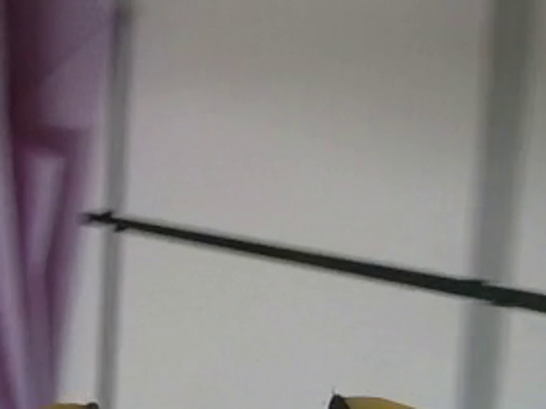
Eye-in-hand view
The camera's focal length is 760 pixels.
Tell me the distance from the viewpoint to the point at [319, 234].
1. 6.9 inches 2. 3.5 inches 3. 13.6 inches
1.
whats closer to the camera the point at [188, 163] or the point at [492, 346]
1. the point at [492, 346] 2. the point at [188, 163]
1.
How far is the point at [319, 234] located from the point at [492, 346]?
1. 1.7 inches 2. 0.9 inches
1.
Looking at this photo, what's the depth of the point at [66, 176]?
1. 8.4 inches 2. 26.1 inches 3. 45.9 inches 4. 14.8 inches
1.
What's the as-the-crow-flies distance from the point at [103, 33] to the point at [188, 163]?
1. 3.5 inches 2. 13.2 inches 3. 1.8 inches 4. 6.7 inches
3.
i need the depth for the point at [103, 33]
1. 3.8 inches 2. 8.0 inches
2.
